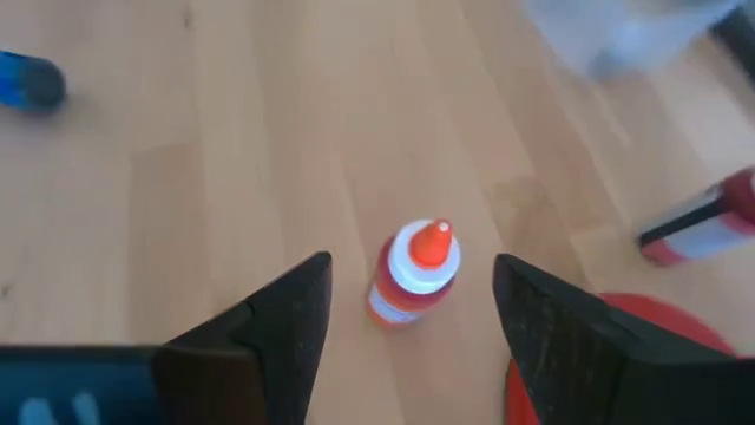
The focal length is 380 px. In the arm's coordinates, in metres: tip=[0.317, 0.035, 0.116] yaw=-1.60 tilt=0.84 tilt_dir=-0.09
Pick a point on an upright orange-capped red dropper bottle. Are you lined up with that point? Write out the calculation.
Upright orange-capped red dropper bottle: pixel (412, 275)
Where the gripper would land if it went straight down: (380, 342)
Offset right in the picture ≈ 0.007 m
Offset up in the picture ≈ 0.012 m
Picture right, in the arm's axes = (cos(yaw), sin(yaw)) = (cos(-1.60), sin(-1.60)) = (-0.029, -1.000)
Picture up, in the arm's axes = (-sin(yaw), cos(yaw)) = (1.000, -0.029)
Move = offset right · picture right + offset up · picture up = 0.007 · (-0.029, -1.000) + 0.012 · (1.000, -0.029) = (0.012, -0.007) m
Goal = tip + move = (0.317, 0.035) + (0.012, -0.007) = (0.329, 0.028) m
Length of the move = √(0.012² + (-0.007)²) = 0.014 m
Lined up (within 0.02 m)? 0.014 < 0.02, so yes
